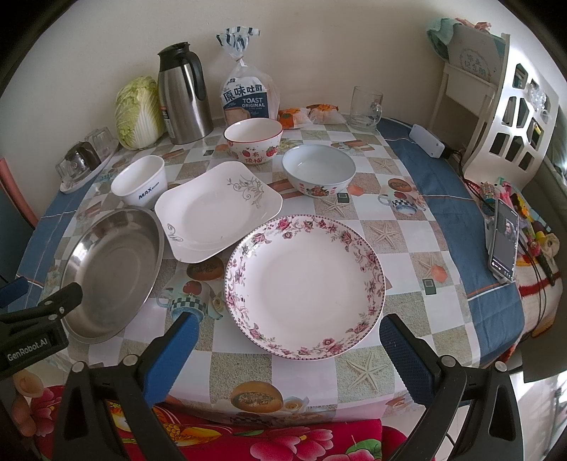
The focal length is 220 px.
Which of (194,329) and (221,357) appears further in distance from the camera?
(221,357)

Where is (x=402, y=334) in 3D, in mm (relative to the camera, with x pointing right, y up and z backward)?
(50, -36, -80)

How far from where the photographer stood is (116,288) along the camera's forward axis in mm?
250

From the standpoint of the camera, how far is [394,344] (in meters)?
0.085

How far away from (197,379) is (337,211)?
29.9 cm

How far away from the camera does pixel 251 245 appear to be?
0.880ft

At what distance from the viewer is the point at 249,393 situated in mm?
188

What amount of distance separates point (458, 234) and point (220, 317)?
1.342ft

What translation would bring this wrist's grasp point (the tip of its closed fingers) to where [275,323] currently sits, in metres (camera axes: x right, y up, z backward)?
(-0.014, -0.044, -0.099)

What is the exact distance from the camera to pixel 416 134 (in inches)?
18.68

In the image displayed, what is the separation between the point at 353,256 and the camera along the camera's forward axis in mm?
269

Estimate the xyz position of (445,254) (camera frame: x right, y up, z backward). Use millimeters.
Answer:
(254, -7, -282)

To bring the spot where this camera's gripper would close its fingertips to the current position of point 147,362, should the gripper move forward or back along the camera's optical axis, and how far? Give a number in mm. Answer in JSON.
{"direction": "back", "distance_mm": 68}

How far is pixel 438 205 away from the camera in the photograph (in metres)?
0.342

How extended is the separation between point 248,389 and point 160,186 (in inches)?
13.44

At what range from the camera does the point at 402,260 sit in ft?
0.912

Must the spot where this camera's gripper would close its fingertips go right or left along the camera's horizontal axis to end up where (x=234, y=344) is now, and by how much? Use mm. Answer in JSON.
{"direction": "left", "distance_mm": 59}

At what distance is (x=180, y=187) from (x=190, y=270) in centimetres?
15.4

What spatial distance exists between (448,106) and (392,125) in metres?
0.261

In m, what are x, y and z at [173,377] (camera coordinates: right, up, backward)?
(-0.048, -0.053, -0.071)

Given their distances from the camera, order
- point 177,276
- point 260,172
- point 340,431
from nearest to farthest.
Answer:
point 340,431 < point 177,276 < point 260,172

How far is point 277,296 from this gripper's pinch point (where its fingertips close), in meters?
0.120

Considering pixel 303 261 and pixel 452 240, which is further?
pixel 452 240

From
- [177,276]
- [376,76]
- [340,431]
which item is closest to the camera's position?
[340,431]

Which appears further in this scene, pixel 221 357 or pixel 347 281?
pixel 347 281

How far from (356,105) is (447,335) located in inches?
22.10

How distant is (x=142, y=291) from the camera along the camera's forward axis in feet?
0.819
